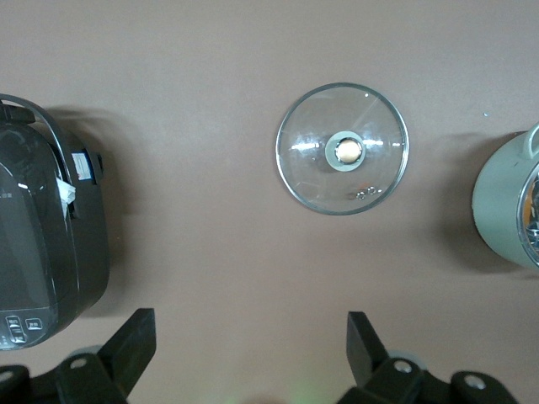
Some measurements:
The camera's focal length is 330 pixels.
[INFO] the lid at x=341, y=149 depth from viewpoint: 545 mm.
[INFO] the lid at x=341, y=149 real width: 241 mm.
